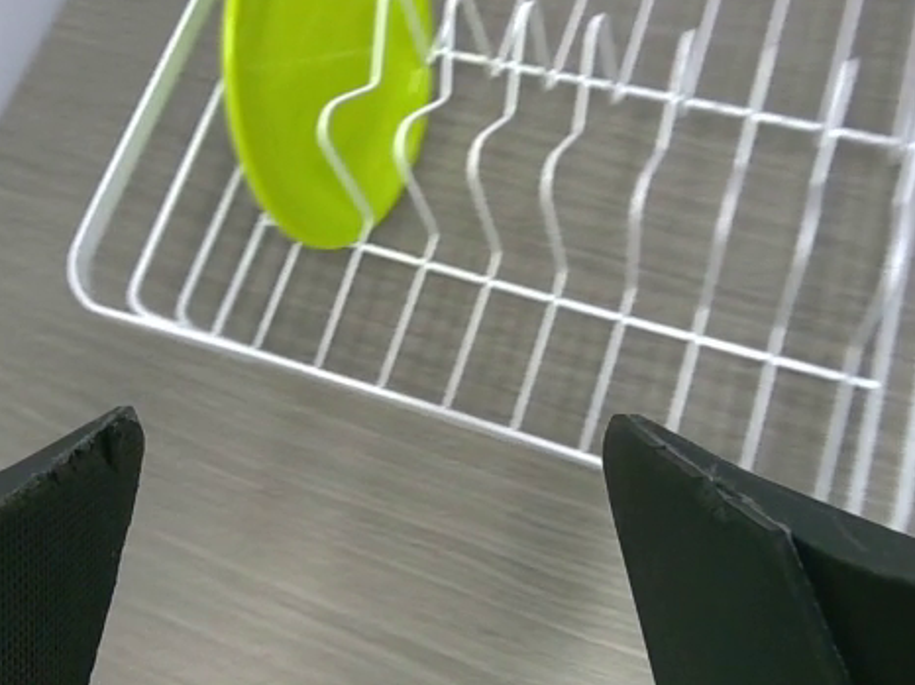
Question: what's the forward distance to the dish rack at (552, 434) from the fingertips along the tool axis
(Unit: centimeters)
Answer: 10.1 cm more.

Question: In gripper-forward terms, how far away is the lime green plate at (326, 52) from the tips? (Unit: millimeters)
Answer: Approximately 205 mm.

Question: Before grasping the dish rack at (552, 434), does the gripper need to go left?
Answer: no

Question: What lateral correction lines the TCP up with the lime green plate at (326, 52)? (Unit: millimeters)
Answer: Best guess: 24 mm to the left.

